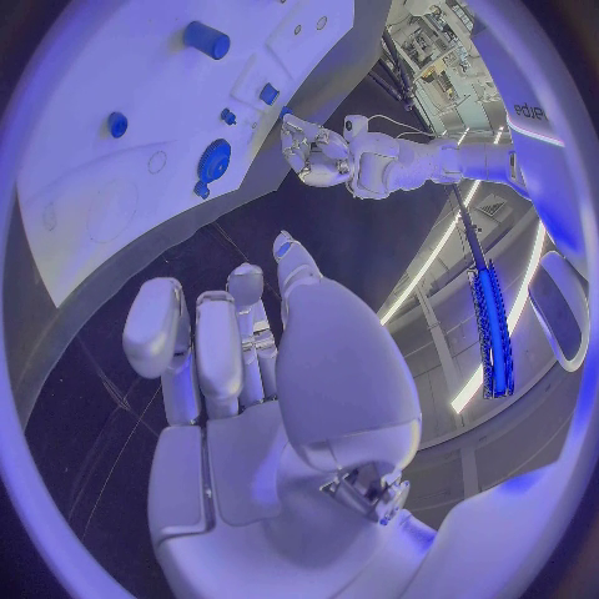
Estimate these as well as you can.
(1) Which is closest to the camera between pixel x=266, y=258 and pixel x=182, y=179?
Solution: pixel x=182, y=179
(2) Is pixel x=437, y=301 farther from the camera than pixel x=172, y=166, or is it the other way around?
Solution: pixel x=437, y=301
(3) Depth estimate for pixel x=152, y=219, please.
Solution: 173 mm
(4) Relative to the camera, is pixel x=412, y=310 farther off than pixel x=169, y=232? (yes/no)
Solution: yes
